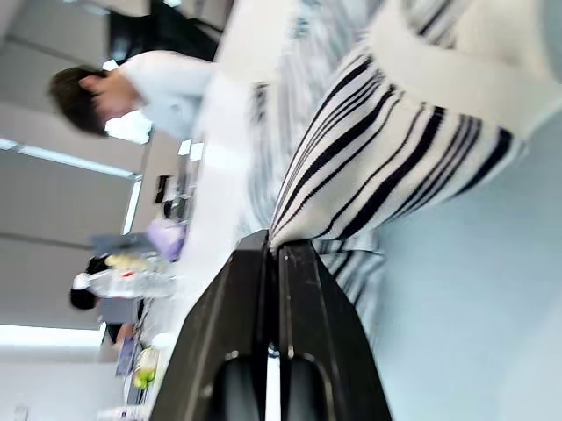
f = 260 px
By my estimate, the spot at pixel (184, 59) is 0.903 meters from the camera.
Of the spot at pixel (259, 117) and the spot at pixel (308, 54), the more distant from the viewpoint is the spot at pixel (259, 117).
The spot at pixel (471, 308) lies at roughly 0.108 meters from the camera.
Relative to the camera, the spot at pixel (481, 328) sits at a depth of 0.104 meters.
The estimated depth of the spot at pixel (459, 362) from the camera is 0.109 meters.
From the lens, the spot at pixel (418, 232) is about 0.126 meters away.
